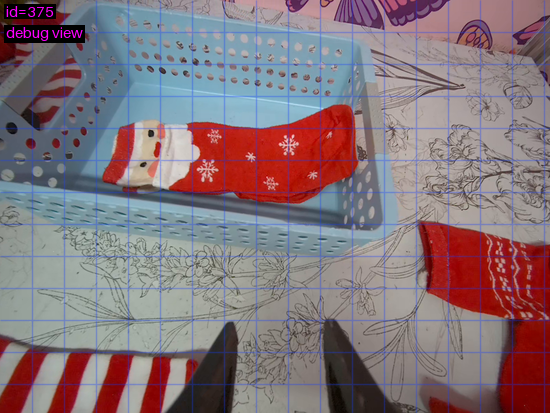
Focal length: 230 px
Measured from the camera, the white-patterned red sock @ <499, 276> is 0.22 m away.
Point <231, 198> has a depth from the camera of 0.24 m.
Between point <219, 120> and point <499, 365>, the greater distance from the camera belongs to point <219, 120>.
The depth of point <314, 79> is 0.28 m.
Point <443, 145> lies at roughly 0.30 m from the camera.
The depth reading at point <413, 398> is 0.18 m.
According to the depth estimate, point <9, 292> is 0.19 m from the camera.
